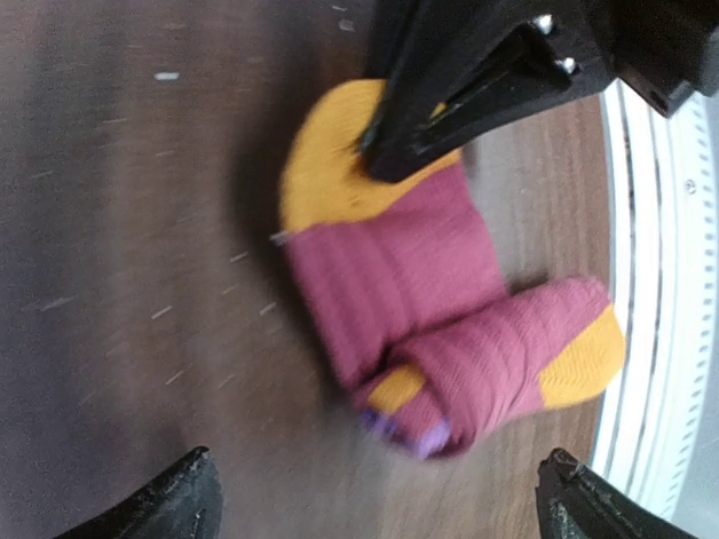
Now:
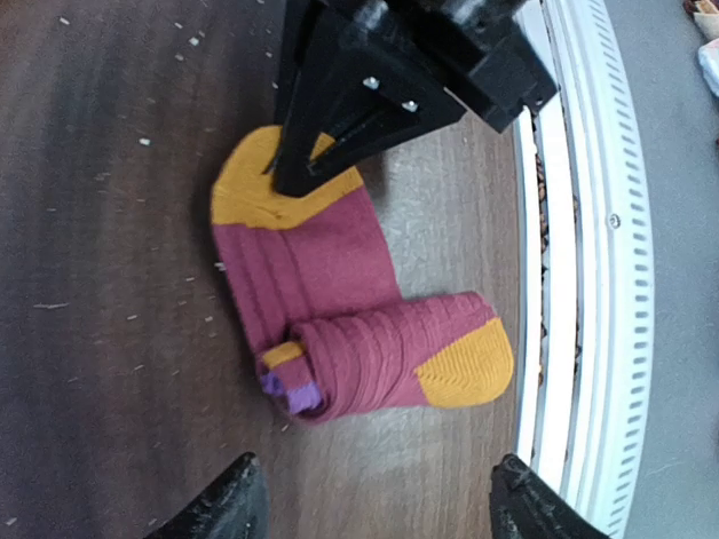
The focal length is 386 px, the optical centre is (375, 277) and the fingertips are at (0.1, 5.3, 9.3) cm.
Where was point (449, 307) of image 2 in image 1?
[566, 297]
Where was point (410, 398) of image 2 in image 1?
[527, 409]
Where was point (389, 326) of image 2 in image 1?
[511, 333]
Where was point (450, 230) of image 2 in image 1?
[544, 196]
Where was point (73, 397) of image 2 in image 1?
[90, 420]
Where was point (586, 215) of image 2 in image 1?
[665, 180]
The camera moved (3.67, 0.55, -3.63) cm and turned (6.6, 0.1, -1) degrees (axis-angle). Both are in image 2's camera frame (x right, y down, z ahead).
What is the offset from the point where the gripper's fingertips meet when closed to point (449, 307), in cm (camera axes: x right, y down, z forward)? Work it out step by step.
Same point in image 1: (566, 297)
Lens distortion: too large to triangulate
Depth by eye ≈ 16.6 cm
Right of the camera = (x - centre x) * depth / focal length = (449 - 375) * 16.6 / 386 = 3.2 cm
Down from the camera = (y - centre y) * depth / focal length = (307 - 277) * 16.6 / 386 = 1.3 cm
Offset = (right, down, depth) - fingertips = (3.2, 1.3, 16.6) - (0.1, 5.3, 9.3) = (3.1, -4.0, 7.3) cm
Would the fingertips close on that exact spot? no
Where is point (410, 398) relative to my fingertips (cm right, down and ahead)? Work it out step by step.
Same point in image 1: (527, 409)
Lens distortion: too large to triangulate
Depth by eye ≈ 15.9 cm
Right of the camera ≈ 1.5 cm
Down from the camera ≈ 5.2 cm
Offset = (right, down, depth) - fingertips = (1.5, 5.2, 15.9) - (0.1, 5.3, 9.3) = (1.4, -0.1, 6.6) cm
Would the fingertips close on that exact spot? no
